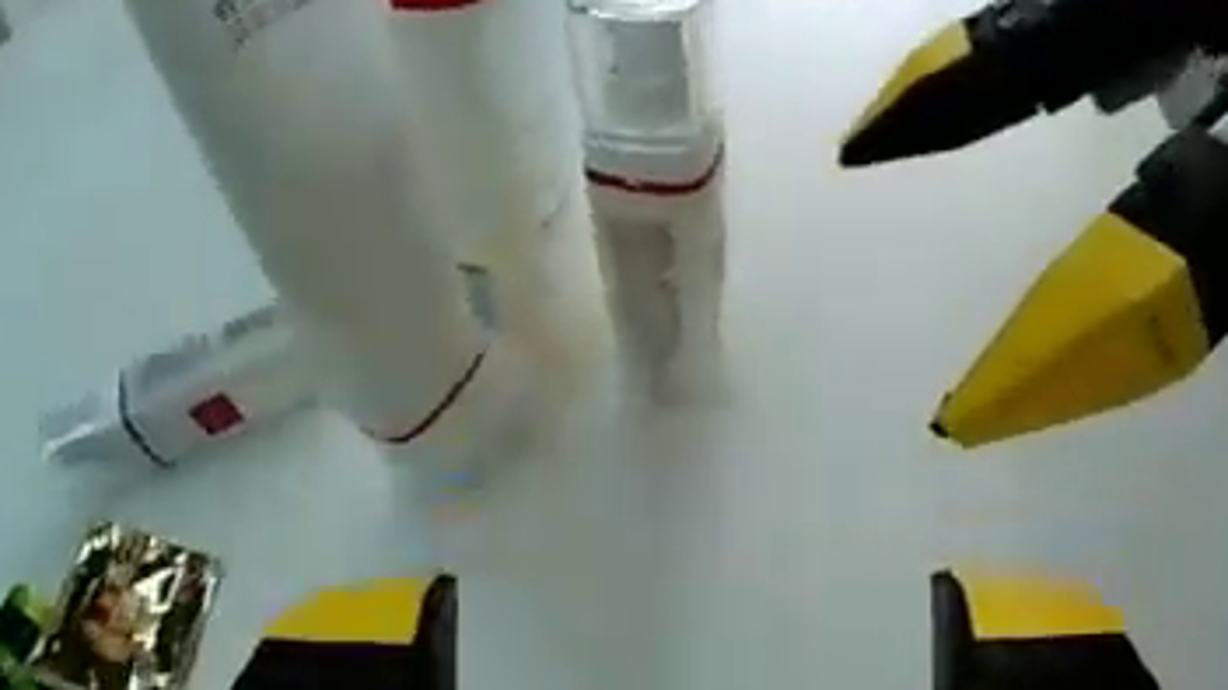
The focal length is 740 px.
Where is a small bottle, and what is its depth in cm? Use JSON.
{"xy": [641, 15], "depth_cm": 13.7}
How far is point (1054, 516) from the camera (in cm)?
17.6
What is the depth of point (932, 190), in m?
0.29
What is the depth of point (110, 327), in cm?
24.3
